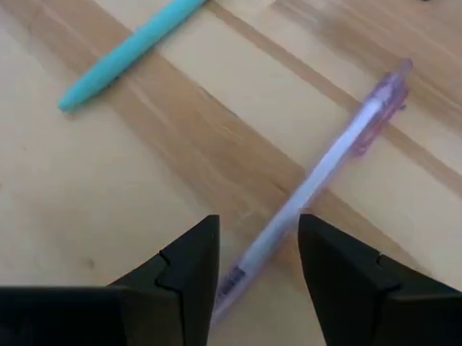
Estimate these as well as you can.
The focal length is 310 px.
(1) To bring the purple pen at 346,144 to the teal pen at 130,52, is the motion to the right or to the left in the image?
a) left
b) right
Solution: a
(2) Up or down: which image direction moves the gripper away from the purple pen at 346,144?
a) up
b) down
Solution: b
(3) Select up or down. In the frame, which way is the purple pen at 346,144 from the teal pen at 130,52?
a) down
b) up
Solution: a
